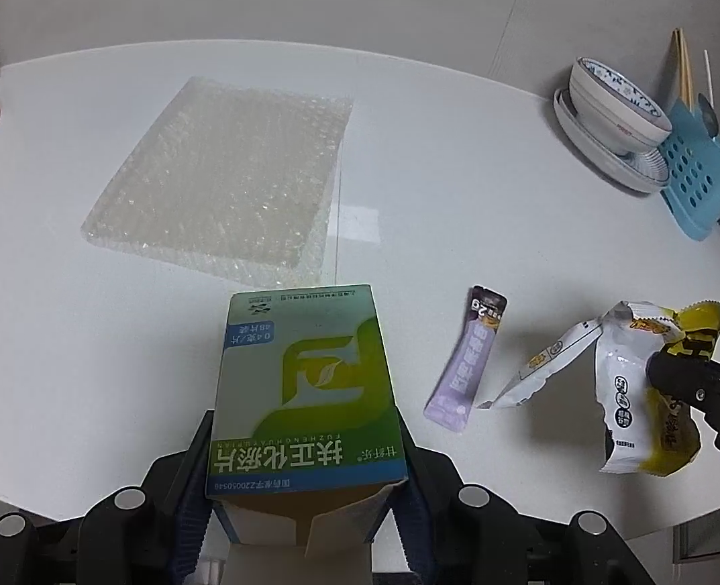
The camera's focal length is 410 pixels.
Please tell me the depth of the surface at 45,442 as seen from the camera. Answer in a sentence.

The depth is 17.7cm.

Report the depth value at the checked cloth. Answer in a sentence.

I can't find the checked cloth in this picture.

